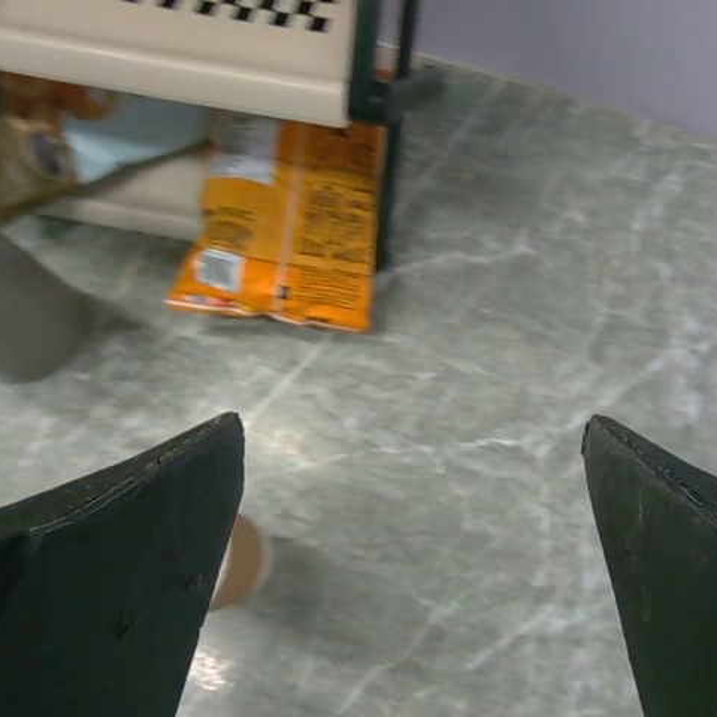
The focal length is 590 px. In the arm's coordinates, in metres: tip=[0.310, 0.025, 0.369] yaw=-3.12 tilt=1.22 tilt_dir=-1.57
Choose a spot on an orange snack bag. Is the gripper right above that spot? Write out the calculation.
Orange snack bag: pixel (283, 250)
Going straight down, the gripper lands at: (414, 521)
Gap right in the image ≈ -0.116 m
Gap up in the image ≈ 0.220 m
Image right, in the arm's axes = (cos(yaw), sin(yaw)) = (cos(-3.12), sin(-3.12)) = (-1.000, -0.022)
Image up, in the arm's axes = (-sin(yaw), cos(yaw)) = (0.022, -1.000)
Move = gap right × image right + gap up × image up = -0.116 × (-1.000, -0.022) + 0.220 × (0.022, -1.000) = (0.121, -0.217) m
New position = tip + move = (0.310, 0.025) + (0.121, -0.217) = (0.431, -0.192) m
Distance to move = √(0.121² + (-0.217)²) = 0.248 m
Lined up (within 0.02 m)? 0.248 ≥ 0.02, so no
